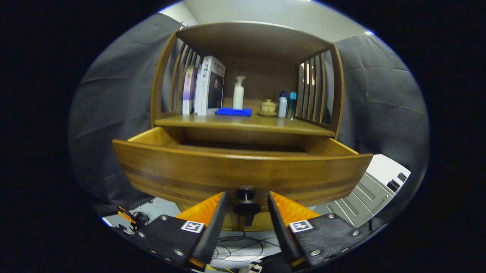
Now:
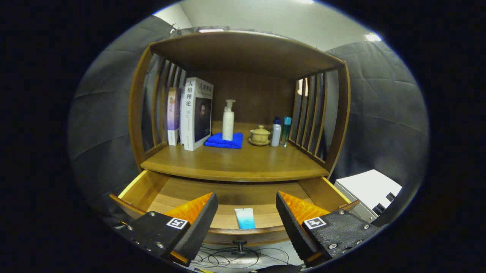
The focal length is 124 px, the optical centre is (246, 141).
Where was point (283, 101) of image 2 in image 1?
[288, 82]
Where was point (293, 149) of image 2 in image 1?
[299, 121]
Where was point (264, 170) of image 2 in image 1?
[272, 126]
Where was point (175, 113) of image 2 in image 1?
[191, 86]
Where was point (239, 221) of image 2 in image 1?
hidden
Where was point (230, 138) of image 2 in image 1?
[240, 107]
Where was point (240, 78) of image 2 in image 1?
[248, 62]
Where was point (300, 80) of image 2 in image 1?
[302, 63]
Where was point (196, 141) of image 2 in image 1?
[208, 107]
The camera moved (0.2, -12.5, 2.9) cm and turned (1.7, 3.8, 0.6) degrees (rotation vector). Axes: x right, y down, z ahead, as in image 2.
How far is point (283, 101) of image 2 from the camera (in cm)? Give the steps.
Match in image 1: (288, 82)
Lens distortion: too large to triangulate
Depth by eye ~ 57.4 cm
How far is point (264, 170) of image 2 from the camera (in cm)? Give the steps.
Match in image 1: (272, 126)
Lens distortion: too large to triangulate
Depth by eye ~ 31.0 cm
